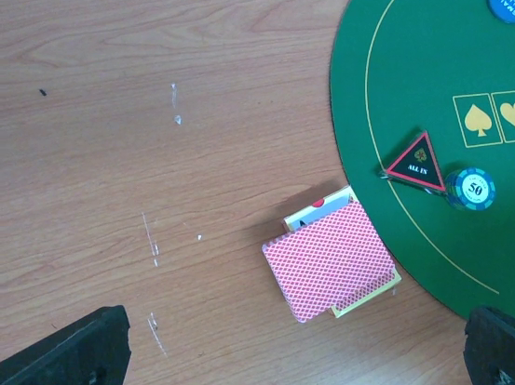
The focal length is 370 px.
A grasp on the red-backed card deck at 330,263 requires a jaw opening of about 9 cm.
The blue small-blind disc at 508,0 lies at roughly 40 cm from the camera.
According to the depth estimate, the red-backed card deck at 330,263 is 29 cm from the camera.
